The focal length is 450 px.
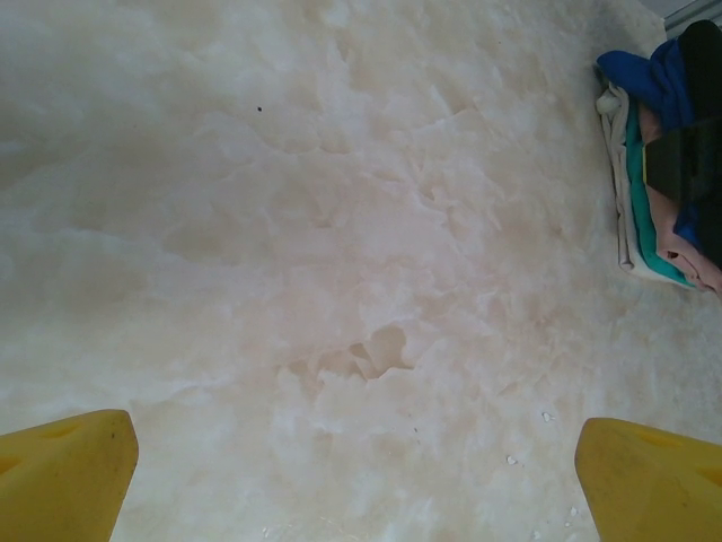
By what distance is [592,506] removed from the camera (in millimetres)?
90

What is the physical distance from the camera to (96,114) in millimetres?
182

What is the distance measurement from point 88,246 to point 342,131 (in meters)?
0.15

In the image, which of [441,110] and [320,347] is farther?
[441,110]

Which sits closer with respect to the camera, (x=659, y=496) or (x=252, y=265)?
(x=659, y=496)

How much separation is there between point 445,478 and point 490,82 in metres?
0.29

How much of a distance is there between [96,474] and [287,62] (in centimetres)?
22.2

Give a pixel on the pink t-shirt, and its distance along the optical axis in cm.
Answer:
[668,235], 39.0 cm

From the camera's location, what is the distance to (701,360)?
51.0 cm

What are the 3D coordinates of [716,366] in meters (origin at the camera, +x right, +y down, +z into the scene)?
(0.443, 0.112, 0.535)

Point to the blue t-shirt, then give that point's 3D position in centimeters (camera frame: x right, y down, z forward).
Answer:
[642, 77], at (28.5, -19.5, 43.3)

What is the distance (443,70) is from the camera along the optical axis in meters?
0.32

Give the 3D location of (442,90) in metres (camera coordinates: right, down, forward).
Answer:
(0.064, -0.132, 0.316)

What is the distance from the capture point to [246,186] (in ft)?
0.71

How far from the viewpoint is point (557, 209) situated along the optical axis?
38.0cm

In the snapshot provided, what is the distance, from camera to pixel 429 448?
0.833 ft

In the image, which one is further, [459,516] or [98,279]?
[459,516]

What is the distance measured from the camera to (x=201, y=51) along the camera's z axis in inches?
8.41
